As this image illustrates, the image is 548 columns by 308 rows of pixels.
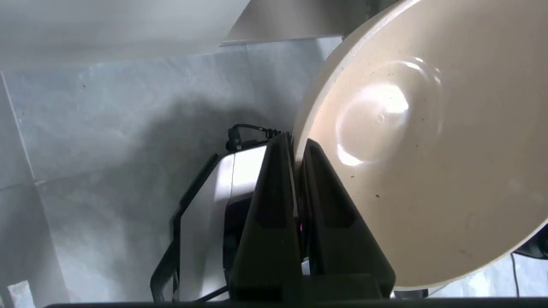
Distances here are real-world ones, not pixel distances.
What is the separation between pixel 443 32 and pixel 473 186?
0.092 meters

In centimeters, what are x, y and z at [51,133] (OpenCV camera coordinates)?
(-48.5, -5.3, 60.0)

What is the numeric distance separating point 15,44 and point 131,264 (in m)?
0.543

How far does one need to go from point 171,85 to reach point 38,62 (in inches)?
11.37

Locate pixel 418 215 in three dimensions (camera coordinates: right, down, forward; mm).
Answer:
(89, 36, 170)

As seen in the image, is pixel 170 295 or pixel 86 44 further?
pixel 170 295

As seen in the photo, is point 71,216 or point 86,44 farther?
point 71,216

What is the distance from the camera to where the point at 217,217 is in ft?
1.755

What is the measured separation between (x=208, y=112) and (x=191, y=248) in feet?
1.174

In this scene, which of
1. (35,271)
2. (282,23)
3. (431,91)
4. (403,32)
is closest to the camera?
(403,32)

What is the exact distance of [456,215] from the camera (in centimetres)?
16.5

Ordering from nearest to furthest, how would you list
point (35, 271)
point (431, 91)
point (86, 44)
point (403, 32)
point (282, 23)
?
point (403, 32) → point (431, 91) → point (86, 44) → point (35, 271) → point (282, 23)

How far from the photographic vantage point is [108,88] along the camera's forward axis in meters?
0.644

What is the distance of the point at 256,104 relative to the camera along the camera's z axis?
783 mm

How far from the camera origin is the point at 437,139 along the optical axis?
0.581 feet

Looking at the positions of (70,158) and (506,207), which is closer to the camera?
(506,207)

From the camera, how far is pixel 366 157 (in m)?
0.175

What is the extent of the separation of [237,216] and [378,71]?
453mm

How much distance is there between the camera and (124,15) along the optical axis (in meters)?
0.352

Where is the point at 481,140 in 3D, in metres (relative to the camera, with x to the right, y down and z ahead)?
(0.128, -0.010, 0.169)

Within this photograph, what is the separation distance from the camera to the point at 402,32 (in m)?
0.136

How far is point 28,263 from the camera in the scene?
504 mm

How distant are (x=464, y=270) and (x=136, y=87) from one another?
0.715 metres
